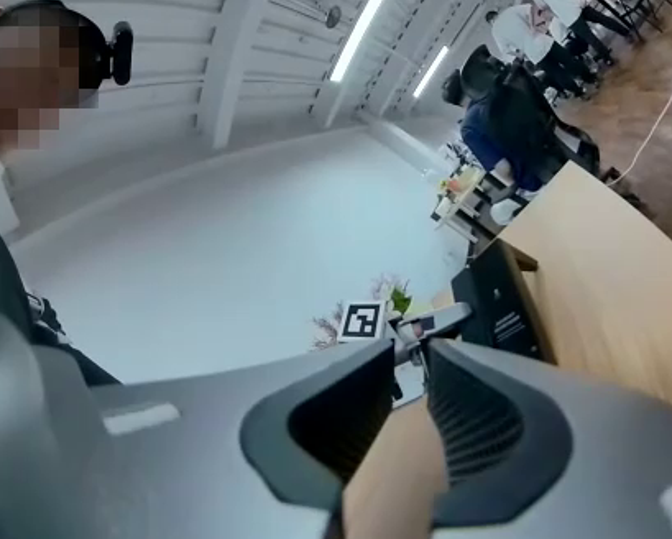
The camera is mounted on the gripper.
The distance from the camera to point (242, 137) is 2.22m.
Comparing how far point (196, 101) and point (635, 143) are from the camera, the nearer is point (635, 143).
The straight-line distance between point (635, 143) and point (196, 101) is 3.41m.
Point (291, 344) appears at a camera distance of 1.54m.
